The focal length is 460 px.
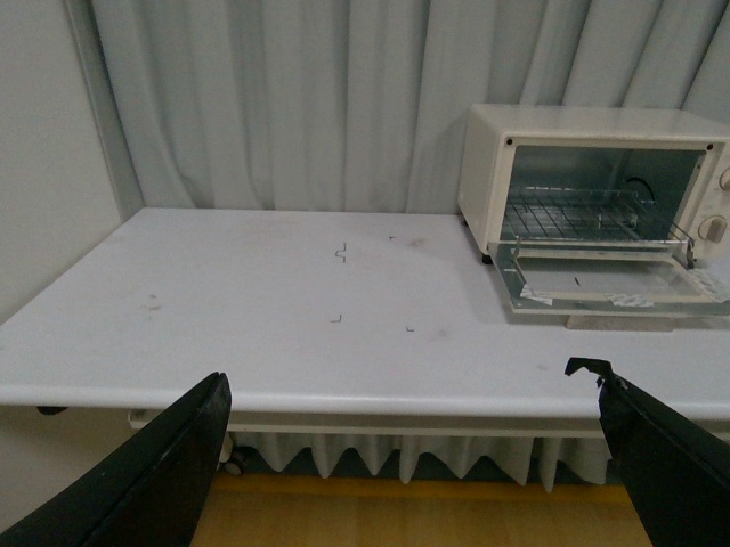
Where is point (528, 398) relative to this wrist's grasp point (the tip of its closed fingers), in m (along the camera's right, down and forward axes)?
(0.155, 0.097, 0.352)

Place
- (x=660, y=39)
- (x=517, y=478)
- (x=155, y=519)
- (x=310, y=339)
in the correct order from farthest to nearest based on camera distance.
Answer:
1. (x=517, y=478)
2. (x=660, y=39)
3. (x=310, y=339)
4. (x=155, y=519)

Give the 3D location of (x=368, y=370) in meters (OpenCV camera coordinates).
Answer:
(0.005, 0.097, 0.484)

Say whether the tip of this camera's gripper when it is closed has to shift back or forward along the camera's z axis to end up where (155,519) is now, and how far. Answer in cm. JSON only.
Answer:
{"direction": "back", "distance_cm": 2.8}

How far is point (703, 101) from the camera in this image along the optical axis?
0.713 meters

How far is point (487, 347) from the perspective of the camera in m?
0.524

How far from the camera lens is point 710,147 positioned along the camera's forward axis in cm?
58.1

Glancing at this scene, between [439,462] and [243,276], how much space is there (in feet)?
2.158

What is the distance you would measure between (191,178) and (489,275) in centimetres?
55.3

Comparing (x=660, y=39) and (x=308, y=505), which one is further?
(x=308, y=505)

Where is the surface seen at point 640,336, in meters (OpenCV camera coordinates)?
(0.334, 0.069, 0.547)

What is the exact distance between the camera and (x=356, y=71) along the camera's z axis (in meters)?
0.711

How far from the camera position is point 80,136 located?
683 millimetres

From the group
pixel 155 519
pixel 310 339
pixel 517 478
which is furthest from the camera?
pixel 517 478

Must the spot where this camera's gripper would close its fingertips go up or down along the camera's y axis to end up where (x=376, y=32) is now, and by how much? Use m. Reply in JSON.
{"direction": "up", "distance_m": 0.397}

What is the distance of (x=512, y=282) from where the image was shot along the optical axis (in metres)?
0.554

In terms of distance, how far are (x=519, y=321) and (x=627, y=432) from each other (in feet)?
1.634

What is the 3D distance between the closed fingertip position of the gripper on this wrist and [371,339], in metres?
0.433

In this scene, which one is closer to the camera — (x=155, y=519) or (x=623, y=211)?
(x=155, y=519)

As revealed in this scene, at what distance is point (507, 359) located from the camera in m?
0.505

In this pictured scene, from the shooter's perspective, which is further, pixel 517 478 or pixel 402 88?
pixel 517 478

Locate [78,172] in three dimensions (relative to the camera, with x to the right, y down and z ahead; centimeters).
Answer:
(-43.3, -16.2, 68.2)

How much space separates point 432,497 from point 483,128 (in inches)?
29.89

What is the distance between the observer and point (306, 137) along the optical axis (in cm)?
77.5

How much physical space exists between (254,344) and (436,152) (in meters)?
0.461

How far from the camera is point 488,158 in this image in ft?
2.064

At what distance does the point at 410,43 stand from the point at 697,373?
0.586 m
